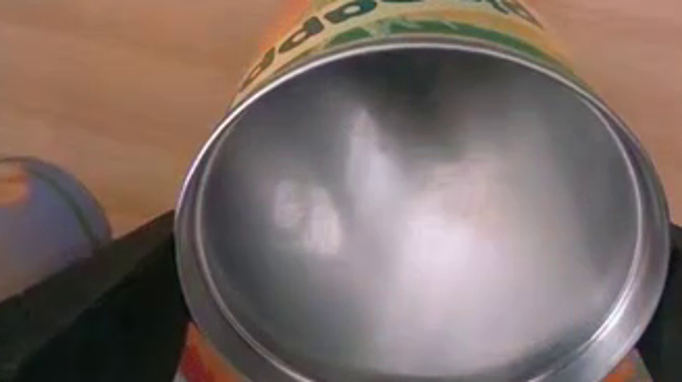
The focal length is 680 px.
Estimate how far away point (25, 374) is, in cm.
5.9
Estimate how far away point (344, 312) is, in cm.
10.1
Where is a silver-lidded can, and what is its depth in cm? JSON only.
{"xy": [421, 221], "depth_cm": 10.0}
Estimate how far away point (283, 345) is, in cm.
10.0
